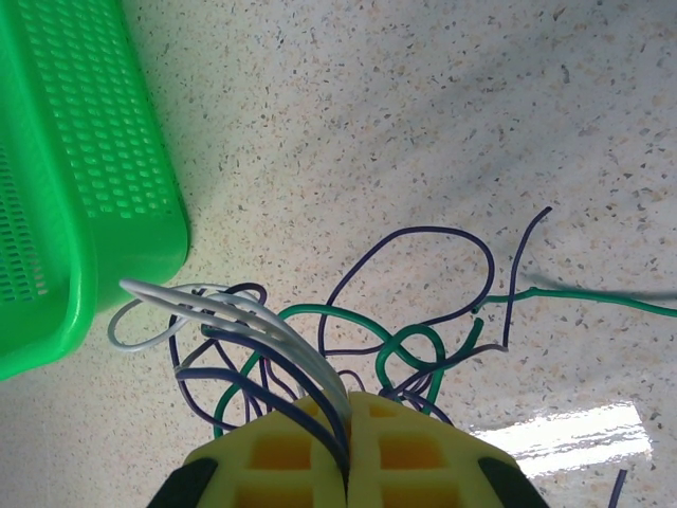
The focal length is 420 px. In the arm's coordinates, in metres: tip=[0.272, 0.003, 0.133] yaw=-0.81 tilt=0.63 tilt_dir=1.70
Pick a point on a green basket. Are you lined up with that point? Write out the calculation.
Green basket: at (92, 214)
Where the gripper would land if lowered straight down: (475, 305)
Error right in the image ≈ -0.181 m
Error up in the image ≈ 0.046 m
Image right, in the arm's axes = (cos(yaw), sin(yaw)) = (cos(-0.81), sin(-0.81)) = (0.689, -0.724)
Image up, in the arm's axes = (-sin(yaw), cos(yaw)) = (0.724, 0.689)
Move = error right * image right + error up * image up = -0.181 * (0.689, -0.724) + 0.046 * (0.724, 0.689) = (-0.091, 0.163) m
Goal = tip + move = (0.272, 0.003) + (-0.091, 0.163) = (0.181, 0.166) m
Length of the move = sqrt((-0.091)^2 + 0.163^2) = 0.187 m
Lined up (within 0.02 m)? 0.187 >= 0.02, so no
